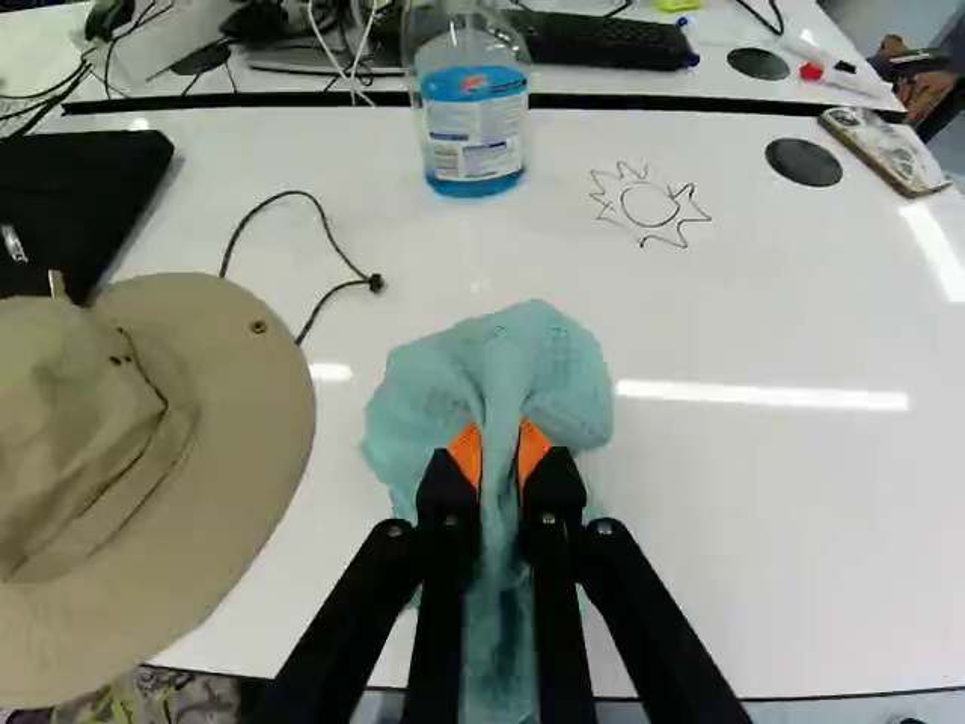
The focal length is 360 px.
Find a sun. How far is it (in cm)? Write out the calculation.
Position in the image: (649, 205)
Endpoints: (591, 180), (685, 224)
Size in pixels = √((685 - 591)² + (224 - 180)²) = 104 px
Physical size ≈ 11.4 cm
Depth = focal length · physical size / size in pixels = 360 · 11.4 / 104 = 39.5 cm
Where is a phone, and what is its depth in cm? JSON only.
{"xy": [882, 148], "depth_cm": 41.8}
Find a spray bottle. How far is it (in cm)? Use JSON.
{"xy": [471, 115], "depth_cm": 32.1}
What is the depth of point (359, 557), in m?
0.11
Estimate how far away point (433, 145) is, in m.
0.35
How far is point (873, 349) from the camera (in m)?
0.31
